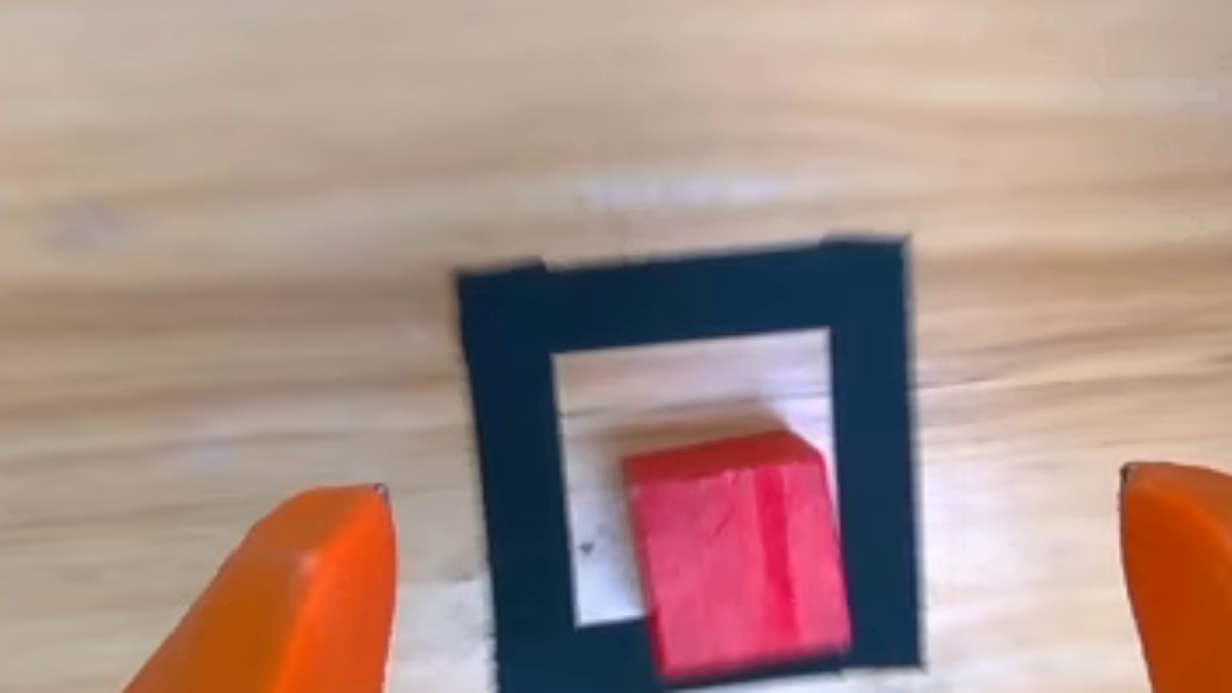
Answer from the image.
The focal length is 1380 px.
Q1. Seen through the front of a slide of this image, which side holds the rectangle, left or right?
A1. Right.

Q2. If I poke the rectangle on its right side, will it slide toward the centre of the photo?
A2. Yes.

